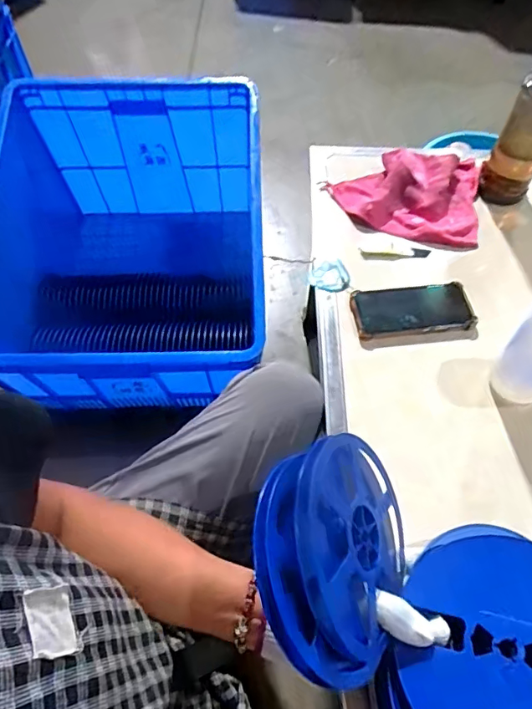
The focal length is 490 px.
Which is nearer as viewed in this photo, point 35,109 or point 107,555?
point 107,555

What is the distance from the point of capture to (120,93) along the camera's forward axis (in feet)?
3.226

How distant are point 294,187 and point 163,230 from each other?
40.1 cm

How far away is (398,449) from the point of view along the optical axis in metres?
0.579

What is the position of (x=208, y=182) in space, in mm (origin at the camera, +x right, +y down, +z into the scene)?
(-143, -430, 1222)

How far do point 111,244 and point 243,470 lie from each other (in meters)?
1.008

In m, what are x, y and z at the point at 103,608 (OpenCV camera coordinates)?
(-0.114, 0.178, 0.343)

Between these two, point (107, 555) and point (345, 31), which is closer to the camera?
point (107, 555)

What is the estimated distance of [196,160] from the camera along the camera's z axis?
45.45 inches

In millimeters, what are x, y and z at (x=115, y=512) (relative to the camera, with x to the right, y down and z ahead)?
(-136, 142, 440)

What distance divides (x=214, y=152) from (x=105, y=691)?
106.0cm

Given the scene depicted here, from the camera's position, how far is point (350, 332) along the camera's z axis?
0.662m

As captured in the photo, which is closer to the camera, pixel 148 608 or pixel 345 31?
pixel 148 608

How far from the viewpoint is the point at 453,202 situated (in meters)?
0.791

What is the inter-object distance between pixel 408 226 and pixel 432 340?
21.3 centimetres

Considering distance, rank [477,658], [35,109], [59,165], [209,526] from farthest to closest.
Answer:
[59,165]
[35,109]
[209,526]
[477,658]

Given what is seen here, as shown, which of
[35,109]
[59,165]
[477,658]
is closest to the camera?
[477,658]

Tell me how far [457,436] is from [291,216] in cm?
103.5

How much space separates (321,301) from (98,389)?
47.4 cm

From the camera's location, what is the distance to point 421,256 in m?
0.747

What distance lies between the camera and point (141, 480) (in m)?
0.565

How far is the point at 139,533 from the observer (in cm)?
43.3

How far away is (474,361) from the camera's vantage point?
645 mm
